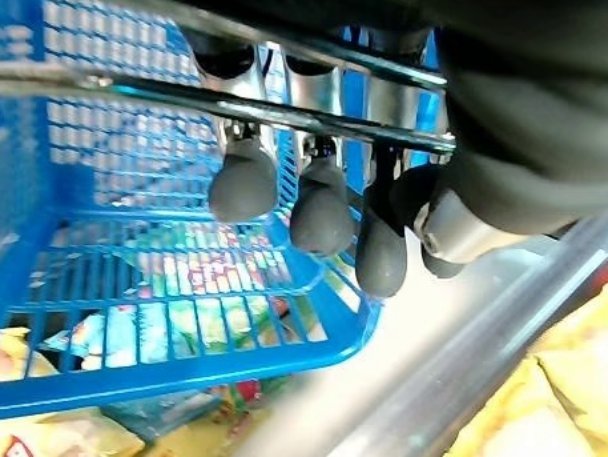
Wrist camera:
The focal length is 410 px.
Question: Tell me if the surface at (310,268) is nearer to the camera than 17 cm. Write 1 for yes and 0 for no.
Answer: 0

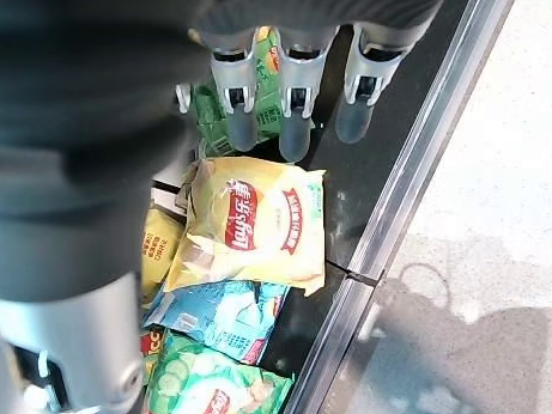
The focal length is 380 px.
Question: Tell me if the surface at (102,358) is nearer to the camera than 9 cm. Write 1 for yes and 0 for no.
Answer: 1

